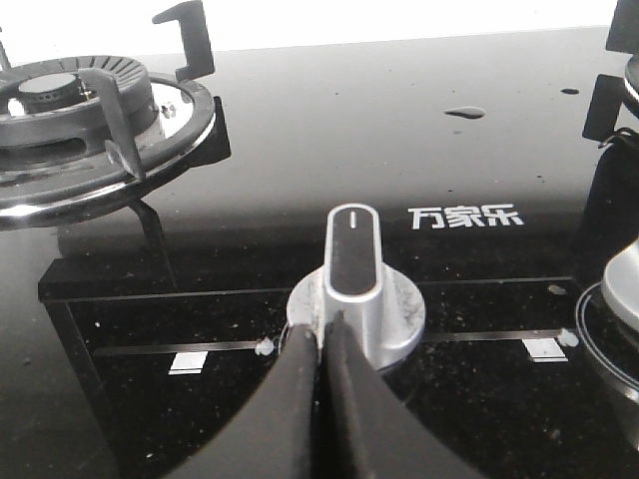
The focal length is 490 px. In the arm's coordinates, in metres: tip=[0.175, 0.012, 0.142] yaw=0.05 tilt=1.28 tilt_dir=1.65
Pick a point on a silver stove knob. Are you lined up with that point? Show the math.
Silver stove knob: pixel (354, 274)
Spot straight below the gripper: (324, 437)
Offset right in the picture ≈ 0.010 m
Offset up in the picture ≈ 0.021 m
Picture right, in the arm's axes = (cos(yaw), sin(yaw)) = (cos(0.05), sin(0.05)) = (0.999, 0.050)
Picture up, in the arm's axes = (-sin(yaw), cos(yaw)) = (-0.050, 0.999)
Move = offset right * picture right + offset up * picture up = 0.010 * (0.999, 0.050) + 0.021 * (-0.050, 0.999) = (0.009, 0.021) m
Goal = tip + move = (0.175, 0.012) + (0.009, 0.021) = (0.184, 0.033) m
Length of the move = sqrt(0.009^2 + 0.021^2) = 0.023 m
Lined up (within 0.02 m)? 0.023 >= 0.02, so no
